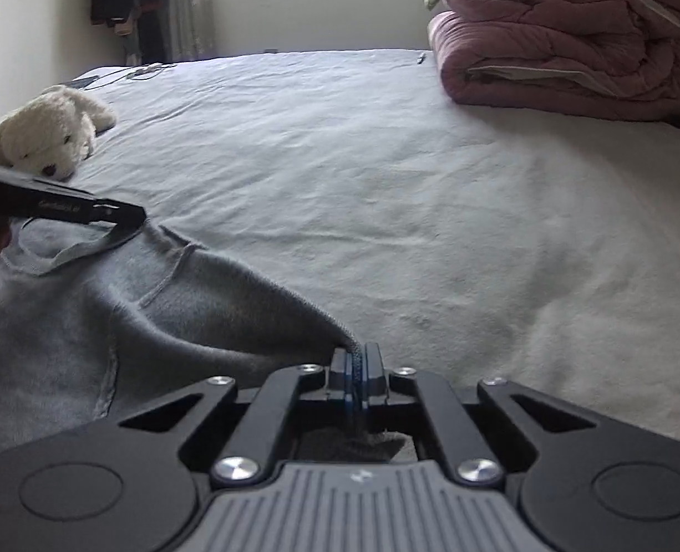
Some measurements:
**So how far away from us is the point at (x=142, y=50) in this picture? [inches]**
~82.8 in

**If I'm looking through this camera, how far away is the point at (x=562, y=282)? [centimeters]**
~23.5 cm

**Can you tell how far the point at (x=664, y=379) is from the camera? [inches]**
~6.5 in

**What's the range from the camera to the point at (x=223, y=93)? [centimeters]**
~73.0 cm

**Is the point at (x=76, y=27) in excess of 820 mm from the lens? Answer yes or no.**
yes

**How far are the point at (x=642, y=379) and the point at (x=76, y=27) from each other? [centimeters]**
~274.7 cm

